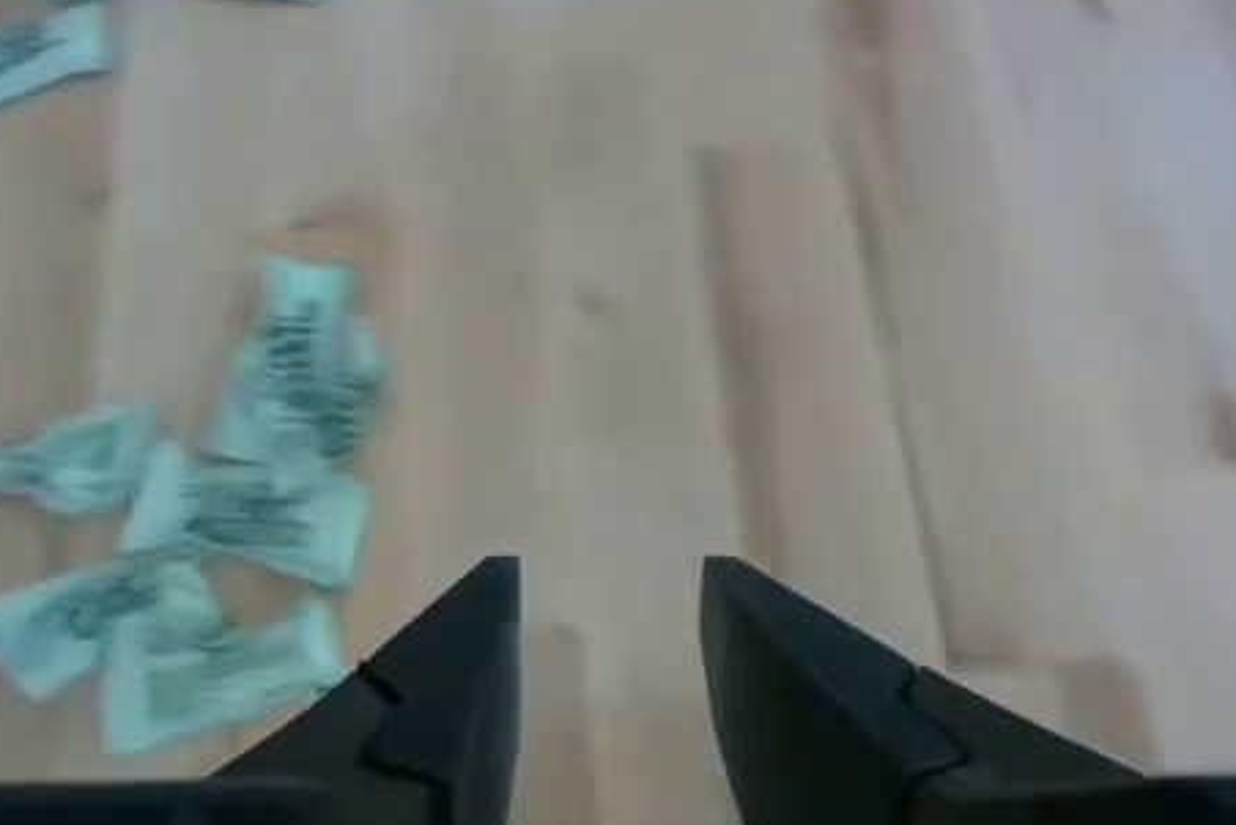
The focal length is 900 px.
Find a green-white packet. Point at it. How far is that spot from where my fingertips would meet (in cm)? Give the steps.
Where the fingertips would meet: at (630, 604), depth ≈ 10.9 cm
Green-white packet: at (201, 672), depth ≈ 22.1 cm
Ahead = object depth − fingertip depth = 22.1 − 10.9 = 11.2 cm
Right of the fingertips ≈ -9.6 cm
Down from the fingertips ≈ 3.6 cm
Total distance = √(ahead² + right² + down²) = √(11.2² + (-9.6)² + 3.6²) = 15.2 cm
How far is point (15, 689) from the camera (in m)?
0.227
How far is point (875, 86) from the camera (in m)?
0.266
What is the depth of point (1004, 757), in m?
0.062
